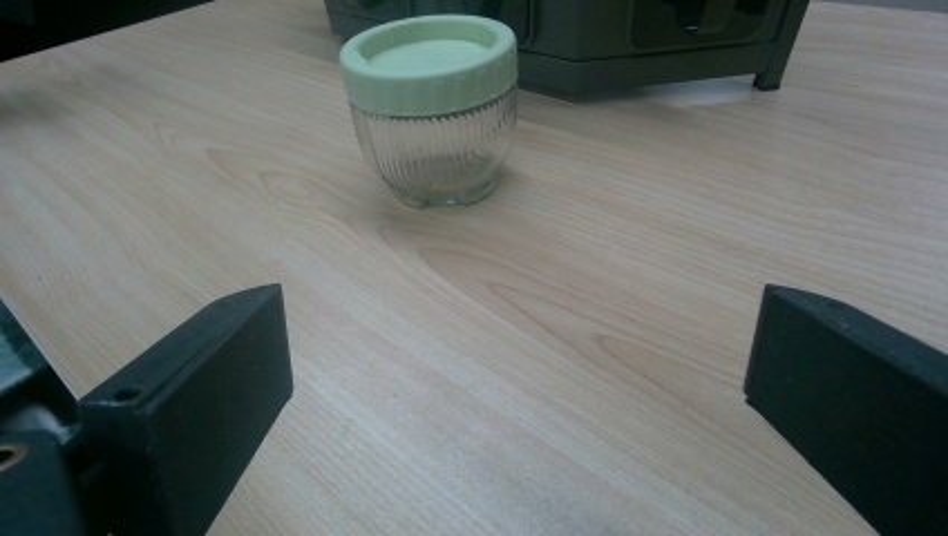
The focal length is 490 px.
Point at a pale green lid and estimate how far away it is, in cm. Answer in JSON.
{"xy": [439, 74], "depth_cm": 18.8}
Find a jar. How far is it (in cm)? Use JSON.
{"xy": [412, 85], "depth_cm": 19.0}
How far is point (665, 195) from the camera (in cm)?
24.3
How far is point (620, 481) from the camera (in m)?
0.14
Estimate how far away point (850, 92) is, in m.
0.31
